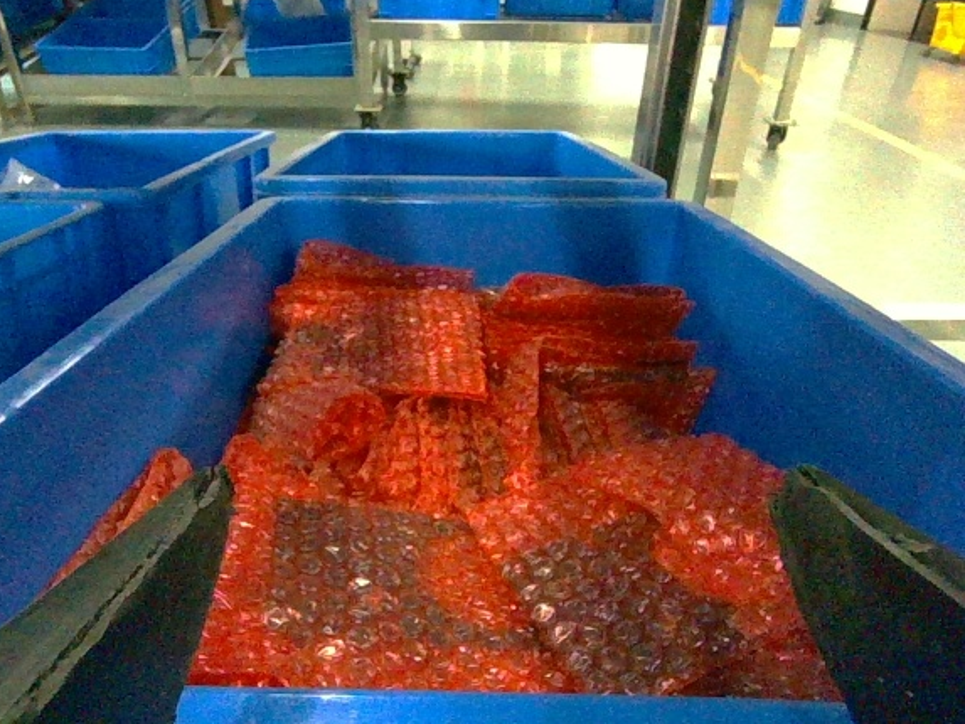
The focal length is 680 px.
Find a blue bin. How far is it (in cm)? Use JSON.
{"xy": [349, 164], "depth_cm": 95.2}
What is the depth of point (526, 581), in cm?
25.3
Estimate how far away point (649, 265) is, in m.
0.567
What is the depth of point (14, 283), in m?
0.429
